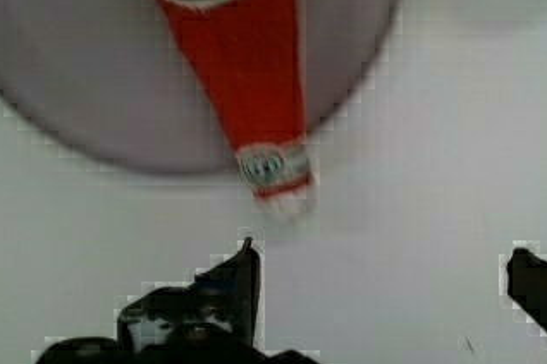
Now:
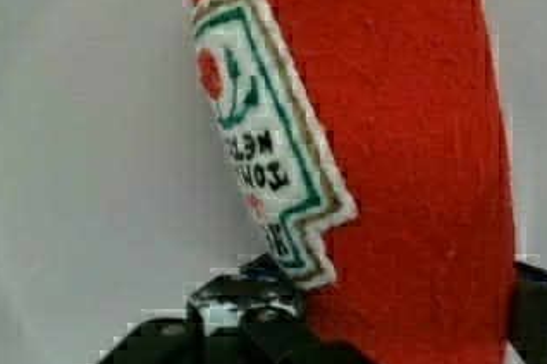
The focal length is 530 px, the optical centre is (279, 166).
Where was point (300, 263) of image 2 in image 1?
moved
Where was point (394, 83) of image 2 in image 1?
out of view
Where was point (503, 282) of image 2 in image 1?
moved
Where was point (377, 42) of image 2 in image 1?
out of view
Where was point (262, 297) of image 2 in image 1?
on the gripper
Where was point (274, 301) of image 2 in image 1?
on the gripper
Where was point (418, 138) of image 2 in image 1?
out of view
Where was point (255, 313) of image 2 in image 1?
on the gripper
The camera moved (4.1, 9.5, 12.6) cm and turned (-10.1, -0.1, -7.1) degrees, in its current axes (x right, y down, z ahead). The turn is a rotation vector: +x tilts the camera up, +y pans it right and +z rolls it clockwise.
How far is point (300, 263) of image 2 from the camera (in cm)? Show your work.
Match in image 1: it moved, so can't triangulate
Depth: about 13.1 cm
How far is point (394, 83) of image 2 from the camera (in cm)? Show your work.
Match in image 1: out of view, so can't triangulate
Depth: about 11.9 cm
